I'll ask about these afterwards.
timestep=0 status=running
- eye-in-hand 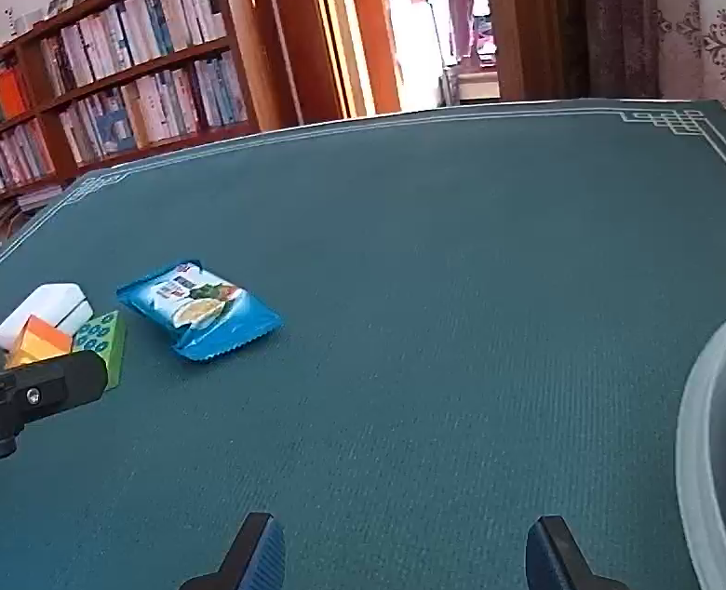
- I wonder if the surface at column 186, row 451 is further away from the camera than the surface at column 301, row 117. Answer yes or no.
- No.
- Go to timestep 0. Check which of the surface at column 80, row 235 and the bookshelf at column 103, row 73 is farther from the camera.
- The bookshelf at column 103, row 73.
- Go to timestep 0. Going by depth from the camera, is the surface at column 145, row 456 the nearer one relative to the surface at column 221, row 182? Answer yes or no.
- Yes.
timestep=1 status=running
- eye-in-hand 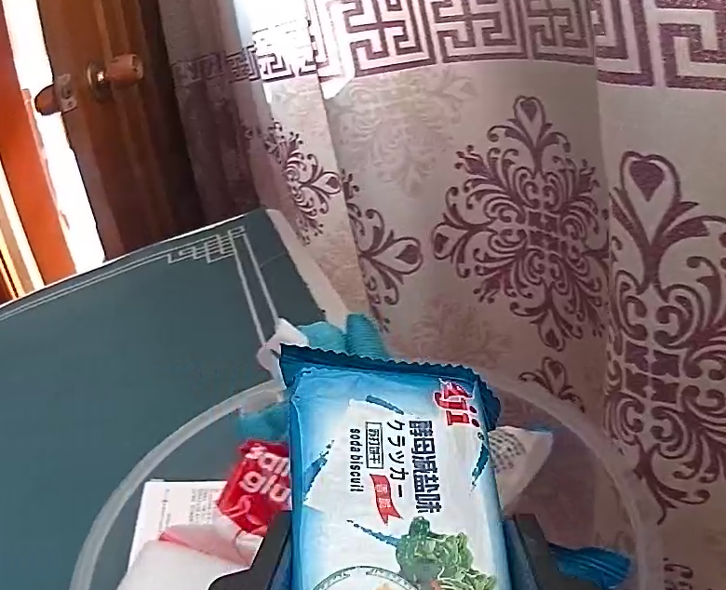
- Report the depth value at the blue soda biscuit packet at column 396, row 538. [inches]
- 4 inches.
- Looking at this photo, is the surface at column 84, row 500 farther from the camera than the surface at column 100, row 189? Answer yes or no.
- No.
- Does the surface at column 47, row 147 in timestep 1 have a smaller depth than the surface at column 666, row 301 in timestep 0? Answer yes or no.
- No.
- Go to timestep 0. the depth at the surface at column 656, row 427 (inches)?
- 8 inches.
